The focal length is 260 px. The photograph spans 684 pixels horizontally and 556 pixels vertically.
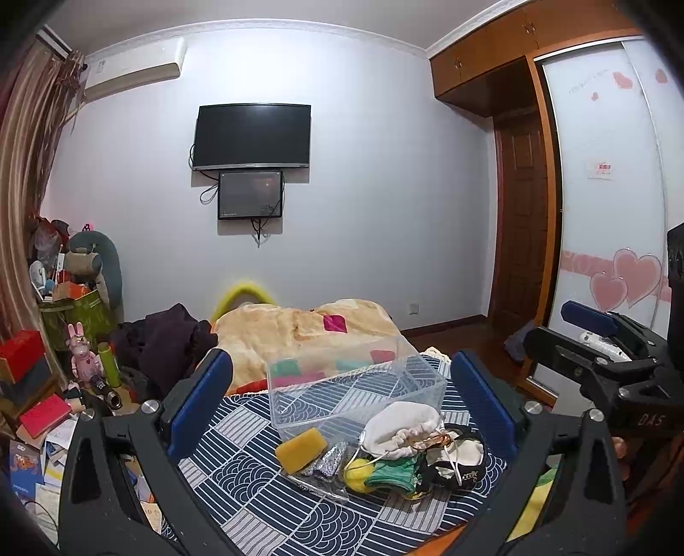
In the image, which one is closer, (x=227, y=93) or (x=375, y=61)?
(x=227, y=93)

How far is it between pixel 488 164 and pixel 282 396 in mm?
2582

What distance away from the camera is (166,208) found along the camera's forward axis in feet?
4.378

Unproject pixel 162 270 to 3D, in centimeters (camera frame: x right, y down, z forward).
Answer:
(-114.5, -4.3, 139.5)

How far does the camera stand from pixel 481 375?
8.4cm

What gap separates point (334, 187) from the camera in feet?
5.471

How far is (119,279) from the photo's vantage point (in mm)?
1221

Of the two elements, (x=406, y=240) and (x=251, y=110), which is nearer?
(x=251, y=110)

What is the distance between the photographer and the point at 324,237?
67.55 inches

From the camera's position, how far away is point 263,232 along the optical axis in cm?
158.2

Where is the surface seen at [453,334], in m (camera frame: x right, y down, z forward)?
(0.981, 0.509, 2.128)

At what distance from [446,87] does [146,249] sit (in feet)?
8.249

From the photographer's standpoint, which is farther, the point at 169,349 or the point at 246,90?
the point at 246,90

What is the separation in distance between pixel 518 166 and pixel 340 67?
1683 mm

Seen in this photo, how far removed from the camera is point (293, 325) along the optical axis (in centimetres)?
90.4

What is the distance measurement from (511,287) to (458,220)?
790mm

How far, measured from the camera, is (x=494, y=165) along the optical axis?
6.684 feet

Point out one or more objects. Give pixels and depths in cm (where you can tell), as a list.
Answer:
- white drawstring pouch (404, 426): 28.0 cm
- yellow sponge (299, 449): 26.6 cm
- orange blanket (308, 329): 89.3 cm
- wardrobe (607, 193)
- clear plastic box (355, 385)
- dark garment (167, 342): 65.4 cm
